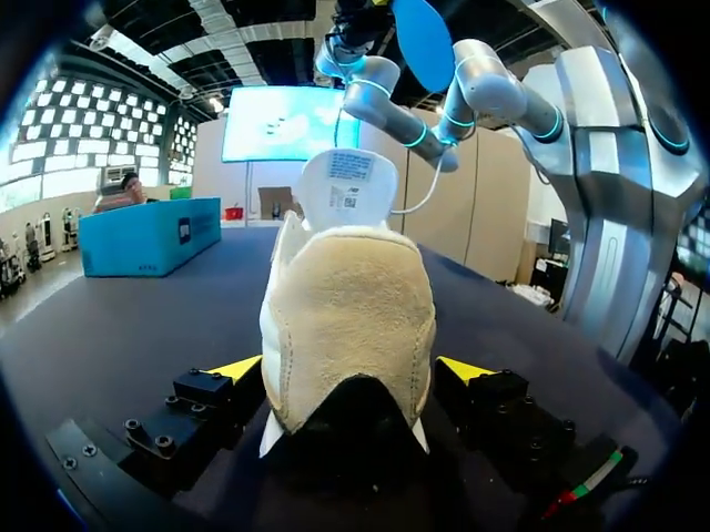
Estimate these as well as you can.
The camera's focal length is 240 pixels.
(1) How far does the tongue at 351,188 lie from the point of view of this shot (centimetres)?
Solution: 17.5 cm.
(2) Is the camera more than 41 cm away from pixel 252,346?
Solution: No.
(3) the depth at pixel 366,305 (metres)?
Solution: 0.071 m.
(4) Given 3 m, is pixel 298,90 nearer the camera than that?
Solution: Yes.
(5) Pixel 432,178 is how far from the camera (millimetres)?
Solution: 2098 mm.
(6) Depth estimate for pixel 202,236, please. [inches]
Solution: 20.2 in.
